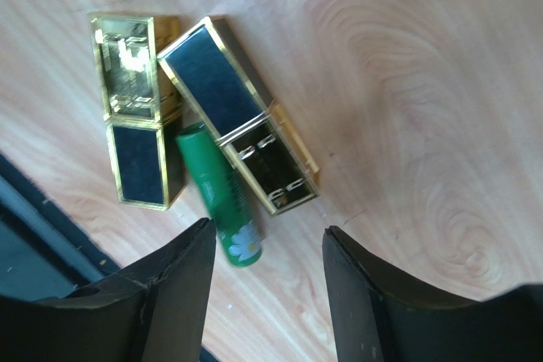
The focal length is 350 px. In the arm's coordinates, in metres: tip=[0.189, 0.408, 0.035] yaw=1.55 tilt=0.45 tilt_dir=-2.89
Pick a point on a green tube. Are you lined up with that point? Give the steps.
Green tube: at (224, 197)
Going straight down, the gripper lands at: (272, 210)
Offset right in the image: about -0.017 m
Offset up in the image: about 0.015 m
Image right, in the arm's axes = (cos(yaw), sin(yaw)) = (cos(1.55), sin(1.55)) = (0.021, 1.000)
Image up, in the arm's axes = (-sin(yaw), cos(yaw)) = (-1.000, 0.021)
Move = offset right * image right + offset up * image up = -0.017 * (0.021, 1.000) + 0.015 * (-1.000, 0.021) = (-0.015, -0.017) m
New position = tip + move = (0.189, 0.408) + (-0.015, -0.017) = (0.174, 0.391) m
Length of the move = sqrt((-0.015)^2 + (-0.017)^2) = 0.023 m
Lined up (within 0.02 m)? 0.023 >= 0.02, so no
